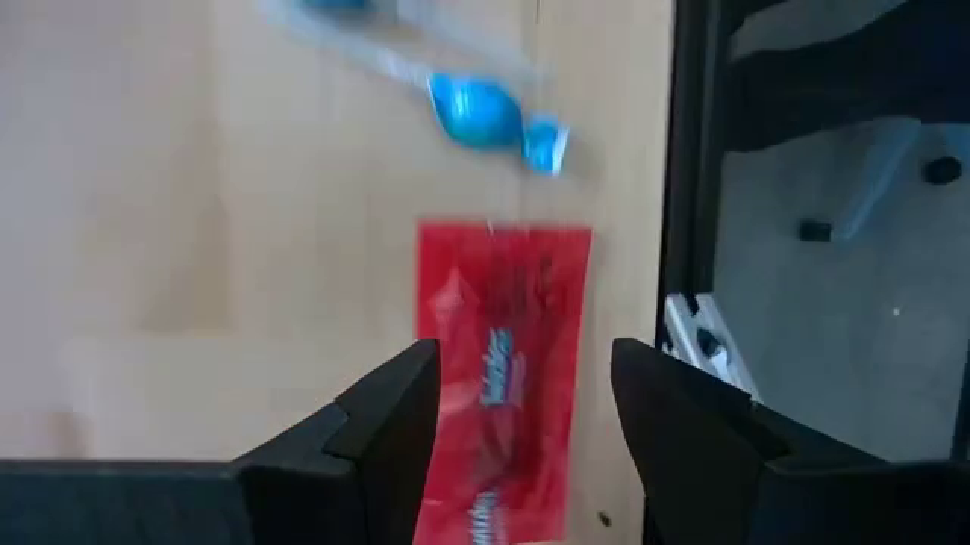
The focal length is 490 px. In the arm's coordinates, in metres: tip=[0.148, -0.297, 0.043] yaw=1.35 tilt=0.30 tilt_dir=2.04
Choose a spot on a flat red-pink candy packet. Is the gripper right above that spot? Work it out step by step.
Flat red-pink candy packet: pixel (500, 380)
Where the gripper would land: (480, 309)
Offset right in the image ~ 0.007 m
Offset up in the image ~ -0.025 m
Image right, in the arm's axes = (cos(yaw), sin(yaw)) = (cos(1.35), sin(1.35)) = (0.219, 0.976)
Image up, in the arm's axes = (-sin(yaw), cos(yaw)) = (-0.976, 0.219)
Move = offset right * image right + offset up * image up = 0.007 * (0.219, 0.976) + (-0.025) * (-0.976, 0.219) = (0.026, 0.001) m
Goal = tip + move = (0.148, -0.297) + (0.026, 0.001) = (0.174, -0.296) m
Distance to move = sqrt(0.026**2 + 0.001**2) = 0.026 m
Lined up (within 0.02 m)? 0.026 >= 0.02, so no
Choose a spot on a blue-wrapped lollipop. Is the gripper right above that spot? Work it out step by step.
Blue-wrapped lollipop: pixel (493, 112)
Where the gripper would land: (480, 309)
Offset right in the image ~ 0.001 m
Offset up in the image ~ 0.061 m
Image right, in the arm's axes = (cos(yaw), sin(yaw)) = (cos(1.35), sin(1.35)) = (0.219, 0.976)
Image up, in the arm's axes = (-sin(yaw), cos(yaw)) = (-0.976, 0.219)
Move = offset right * image right + offset up * image up = 0.001 * (0.219, 0.976) + 0.061 * (-0.976, 0.219) = (-0.059, 0.014) m
Goal = tip + move = (0.148, -0.297) + (-0.059, 0.014) = (0.089, -0.283) m
Distance to move = sqrt((-0.059)**2 + 0.014**2) = 0.061 m
Lined up (within 0.02 m)? 0.061 >= 0.02, so no
